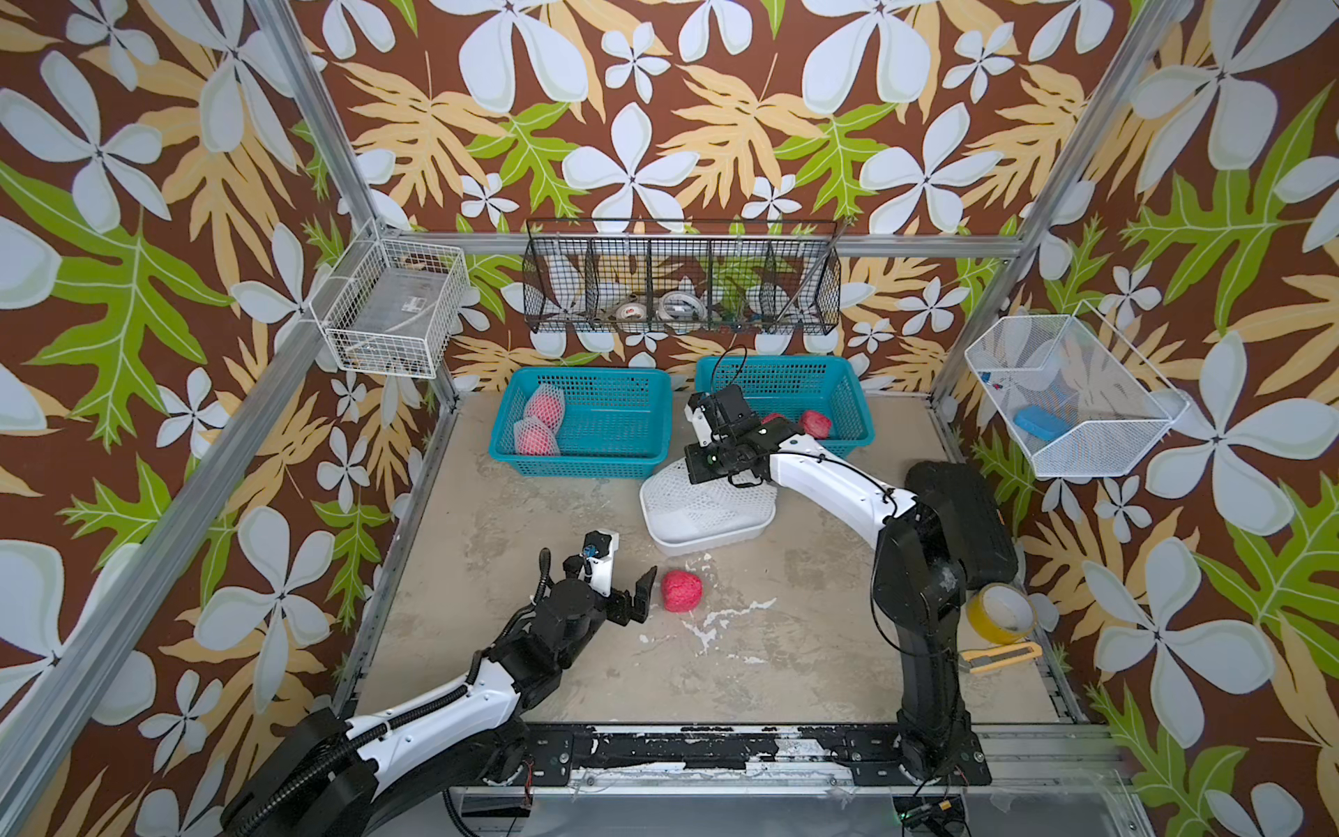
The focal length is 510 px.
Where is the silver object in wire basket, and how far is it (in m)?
(682, 307), 0.987 m
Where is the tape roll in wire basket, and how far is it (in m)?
(627, 312), 0.980 m
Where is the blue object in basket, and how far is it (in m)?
(1040, 423), 0.802 m
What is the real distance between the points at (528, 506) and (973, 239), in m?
0.996
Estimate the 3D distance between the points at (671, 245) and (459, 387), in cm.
65.0
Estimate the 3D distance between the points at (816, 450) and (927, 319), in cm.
65.8
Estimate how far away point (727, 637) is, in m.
0.871
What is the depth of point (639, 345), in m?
1.165
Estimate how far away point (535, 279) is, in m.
0.982
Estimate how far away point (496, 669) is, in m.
0.606
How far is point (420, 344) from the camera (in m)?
0.777
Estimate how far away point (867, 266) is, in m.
1.008
